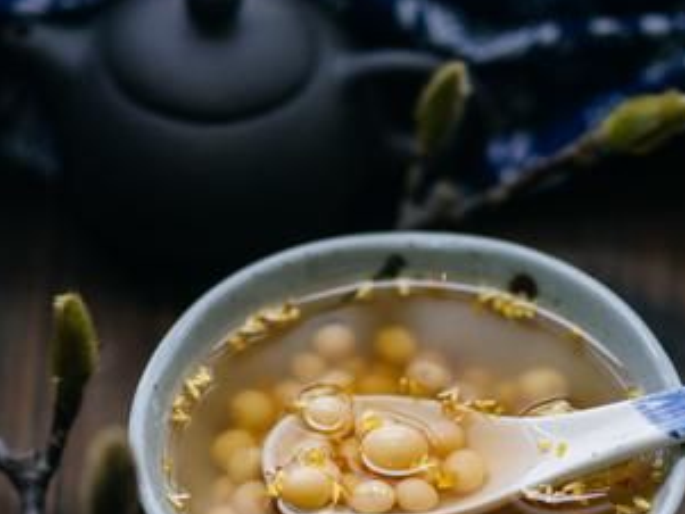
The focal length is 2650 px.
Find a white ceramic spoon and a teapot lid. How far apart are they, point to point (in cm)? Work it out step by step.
White ceramic spoon: at (588, 435), depth ≈ 62.0 cm
Teapot lid: at (210, 46), depth ≈ 69.3 cm
Difference in the image plane ≈ 13.6 cm
Depth difference = 69.3 - 62.0 = 7.3 cm
Straight-line distance = √(difference in the image plane² + depth difference²) = √(13.6² + 7.3²) = 15.4 cm
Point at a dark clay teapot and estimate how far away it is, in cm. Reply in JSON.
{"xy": [217, 117], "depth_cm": 69.1}
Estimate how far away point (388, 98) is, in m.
0.729
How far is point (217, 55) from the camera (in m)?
0.693
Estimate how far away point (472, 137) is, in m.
0.748
